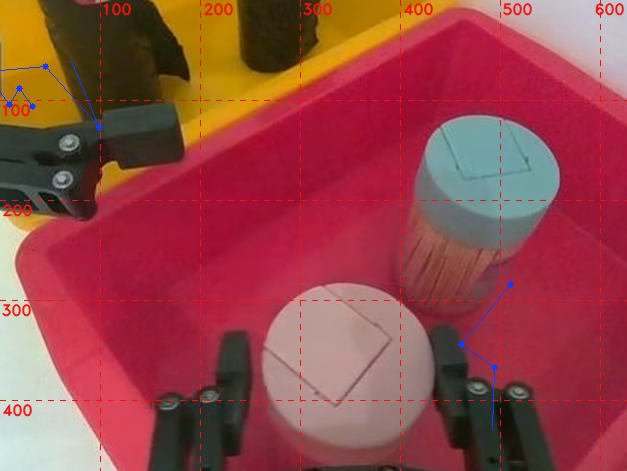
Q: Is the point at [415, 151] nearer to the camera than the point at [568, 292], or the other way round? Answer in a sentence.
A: The point at [568, 292] sits closer.
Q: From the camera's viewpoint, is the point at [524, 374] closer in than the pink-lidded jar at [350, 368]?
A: no
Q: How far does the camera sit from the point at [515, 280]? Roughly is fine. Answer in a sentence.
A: That's 26 centimeters.
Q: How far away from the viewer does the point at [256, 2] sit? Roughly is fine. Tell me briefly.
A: Roughly 30 centimeters from the viewpoint.
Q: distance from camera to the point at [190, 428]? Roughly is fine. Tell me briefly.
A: About 13 centimeters from the camera.
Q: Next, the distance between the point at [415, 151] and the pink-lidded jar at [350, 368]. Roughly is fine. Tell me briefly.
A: Around 18 centimeters, point to point.
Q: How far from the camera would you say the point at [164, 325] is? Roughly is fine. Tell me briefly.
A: Approximately 25 centimeters.
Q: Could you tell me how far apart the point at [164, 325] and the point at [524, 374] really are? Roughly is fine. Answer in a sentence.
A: I'd say 16 centimeters.
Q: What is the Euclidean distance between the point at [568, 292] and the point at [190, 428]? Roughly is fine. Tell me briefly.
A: Around 20 centimeters.
